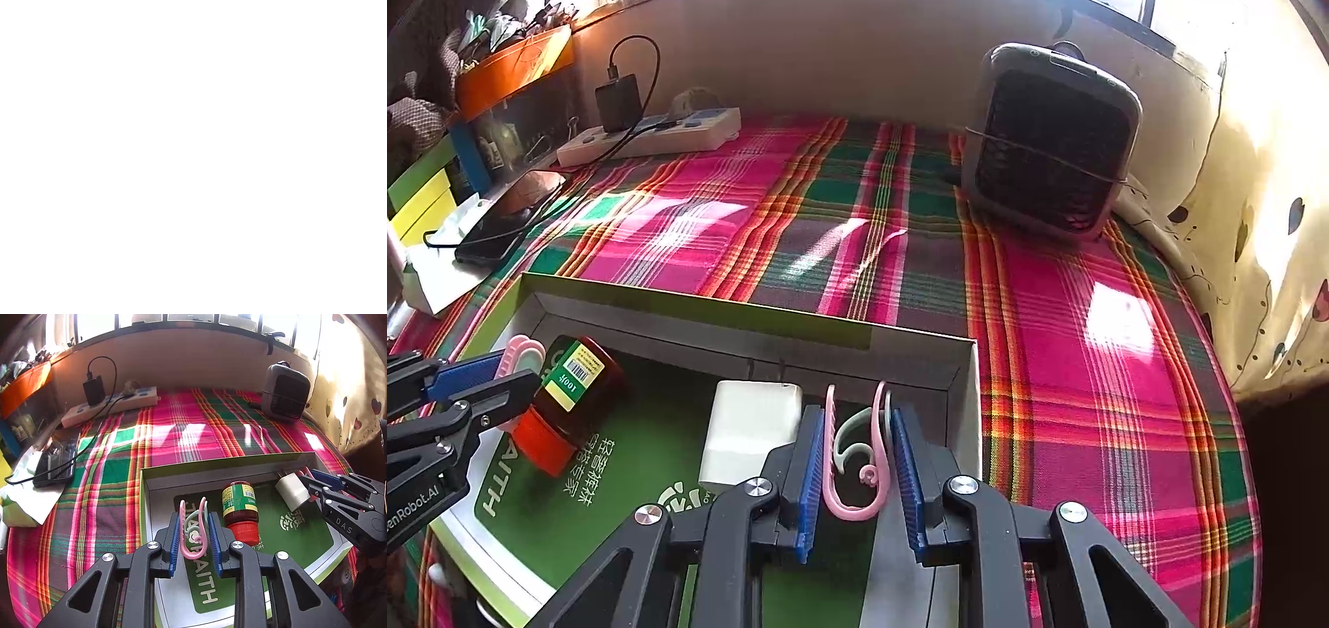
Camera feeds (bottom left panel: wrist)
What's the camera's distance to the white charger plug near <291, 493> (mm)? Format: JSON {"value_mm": 139}
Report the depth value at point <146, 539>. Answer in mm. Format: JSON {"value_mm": 102}
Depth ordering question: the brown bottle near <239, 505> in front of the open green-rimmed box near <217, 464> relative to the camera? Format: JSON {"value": true}
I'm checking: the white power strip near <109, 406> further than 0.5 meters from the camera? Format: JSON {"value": false}
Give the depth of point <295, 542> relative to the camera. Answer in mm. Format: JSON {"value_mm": 123}
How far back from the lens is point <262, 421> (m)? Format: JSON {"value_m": 0.277}
